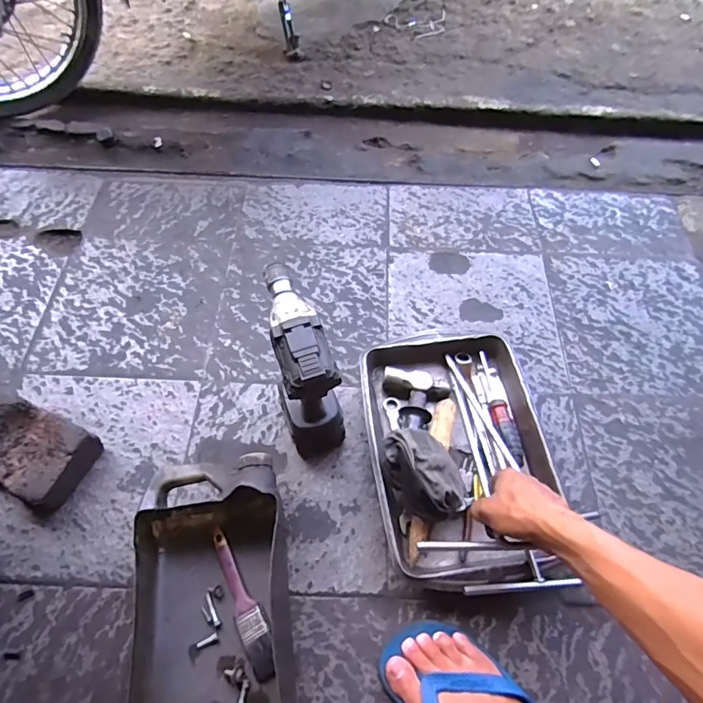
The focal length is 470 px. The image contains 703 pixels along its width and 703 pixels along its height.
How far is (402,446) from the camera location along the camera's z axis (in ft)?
2.005

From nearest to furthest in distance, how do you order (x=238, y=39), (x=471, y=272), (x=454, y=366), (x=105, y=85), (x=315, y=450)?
(x=315, y=450)
(x=454, y=366)
(x=471, y=272)
(x=105, y=85)
(x=238, y=39)

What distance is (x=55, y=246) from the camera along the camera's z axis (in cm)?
88.3

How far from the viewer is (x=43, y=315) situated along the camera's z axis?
0.806 m

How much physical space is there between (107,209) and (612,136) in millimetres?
1183

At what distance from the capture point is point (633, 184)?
1.038 m

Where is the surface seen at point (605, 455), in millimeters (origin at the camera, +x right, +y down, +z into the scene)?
(377, 154, 700)

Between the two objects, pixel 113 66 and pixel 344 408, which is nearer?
pixel 344 408

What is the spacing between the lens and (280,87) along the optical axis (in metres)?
1.196

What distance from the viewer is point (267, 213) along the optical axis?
935mm

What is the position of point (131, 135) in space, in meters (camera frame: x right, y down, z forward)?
(-0.518, -0.509, 1.097)

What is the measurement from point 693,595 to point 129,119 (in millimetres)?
1333

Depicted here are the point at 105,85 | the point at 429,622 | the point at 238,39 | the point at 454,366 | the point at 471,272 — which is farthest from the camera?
the point at 238,39

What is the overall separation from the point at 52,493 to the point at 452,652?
1.776ft

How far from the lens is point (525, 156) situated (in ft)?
3.623

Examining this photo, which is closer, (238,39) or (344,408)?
(344,408)

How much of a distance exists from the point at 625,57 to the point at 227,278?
4.411 ft

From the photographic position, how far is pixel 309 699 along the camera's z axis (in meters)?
0.557

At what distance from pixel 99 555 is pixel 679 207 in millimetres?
1203

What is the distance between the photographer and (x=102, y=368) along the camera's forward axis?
2.502ft

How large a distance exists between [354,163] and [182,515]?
0.836 metres

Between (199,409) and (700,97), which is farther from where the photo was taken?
(700,97)

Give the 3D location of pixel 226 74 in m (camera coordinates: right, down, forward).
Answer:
(-0.330, -0.733, 1.229)
